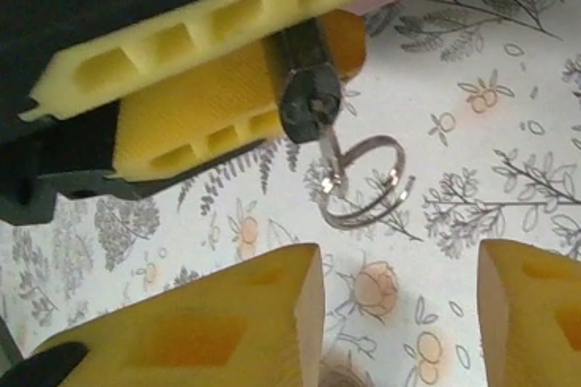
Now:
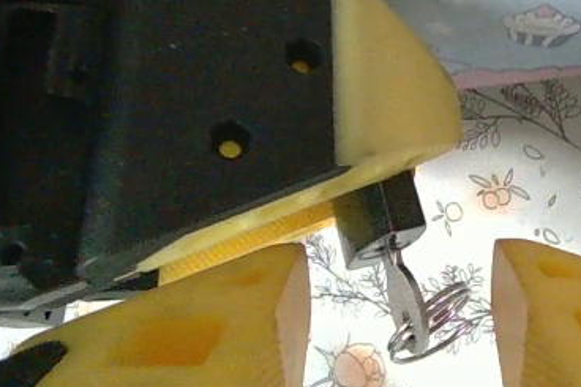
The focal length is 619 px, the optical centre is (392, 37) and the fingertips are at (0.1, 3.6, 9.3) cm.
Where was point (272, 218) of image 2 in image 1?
[177, 66]
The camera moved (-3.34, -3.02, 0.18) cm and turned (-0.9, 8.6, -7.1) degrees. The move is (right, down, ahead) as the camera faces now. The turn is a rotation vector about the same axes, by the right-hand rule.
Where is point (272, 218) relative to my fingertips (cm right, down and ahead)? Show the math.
Same point in image 1: (177, 66)
Lens distortion: small
Without the rotation = (177, 66) rotated by (0.9, -8.6, 7.1) degrees = (65, 23)
Shift in x = 65 − 272 = -207 px
Pixels from centre = 65 − 392 = -327 px
Depth = (focal length × move right − pixels from centre × move ahead) / shift = (619 × (-3.34) − (-327) × 0.18) / (-207) = (-2067.46 − (-58.86)) / (-207) = -2008.6 / (-207) = 9.7 cm
Right of the camera = (x − centre x) × depth / focal length = (272 − 392) × 9.7 / 619 = -1.9 cm
Down from the camera = (y − centre y) × depth / focal length = (218 − 37) × 9.7 / 619 = 2.8 cm
Offset = (right, down, depth) − fingertips = (-1.9, 2.8, 9.7) − (0.1, 3.6, 9.3) = (-2.0, -0.8, 0.4) cm
Is that point where the fingertips would close? maybe
